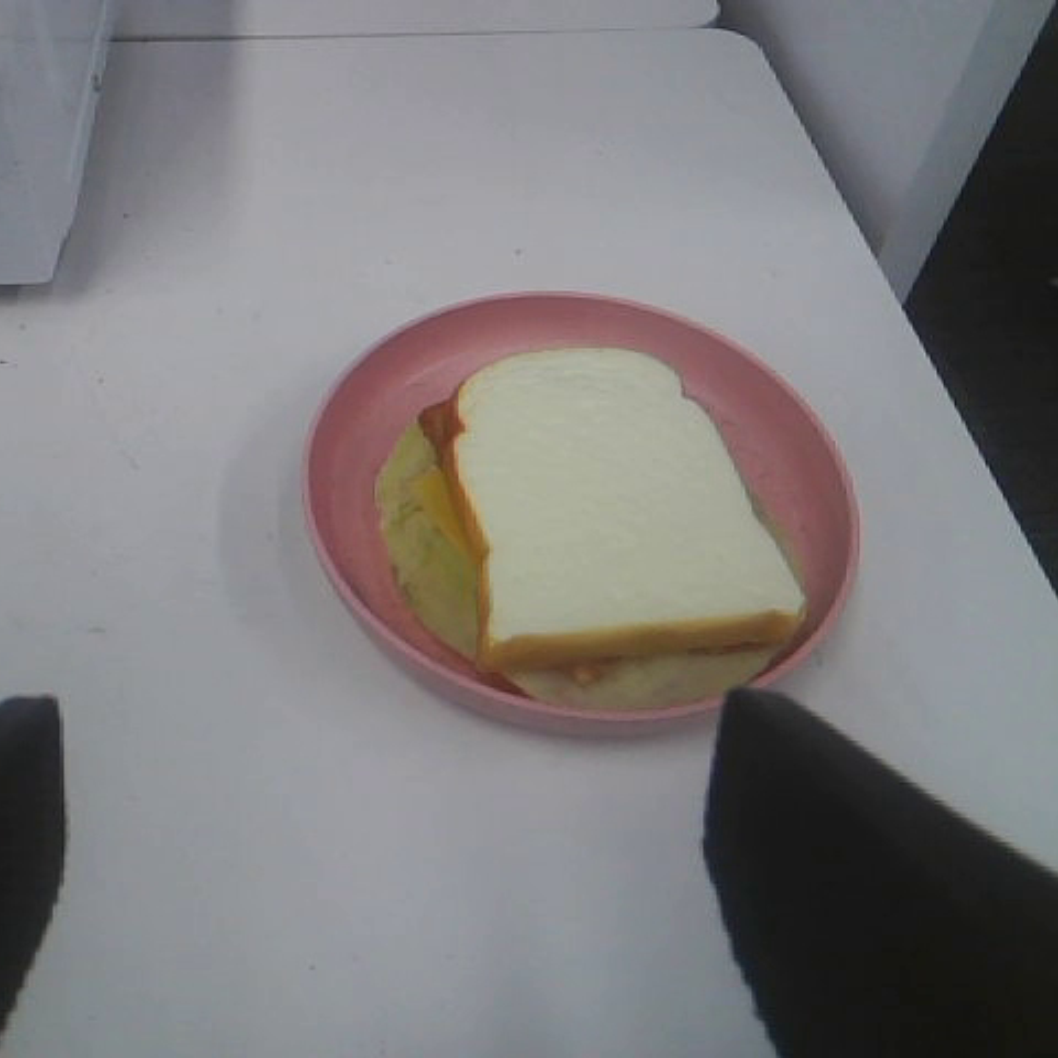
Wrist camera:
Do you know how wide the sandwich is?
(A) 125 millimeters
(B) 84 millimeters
A
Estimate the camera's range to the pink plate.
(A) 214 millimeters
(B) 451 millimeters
B
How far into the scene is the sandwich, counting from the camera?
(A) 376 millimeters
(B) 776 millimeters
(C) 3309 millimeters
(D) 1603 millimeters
A
